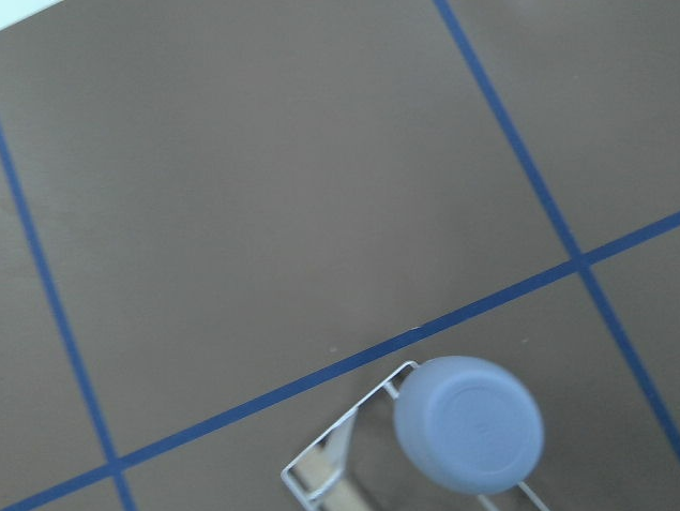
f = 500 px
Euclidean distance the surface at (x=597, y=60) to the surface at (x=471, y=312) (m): 0.228
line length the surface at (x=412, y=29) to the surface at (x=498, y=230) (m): 0.184
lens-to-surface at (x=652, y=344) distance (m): 0.371
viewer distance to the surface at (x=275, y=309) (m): 0.401
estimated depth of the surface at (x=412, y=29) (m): 0.419
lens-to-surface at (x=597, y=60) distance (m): 0.401
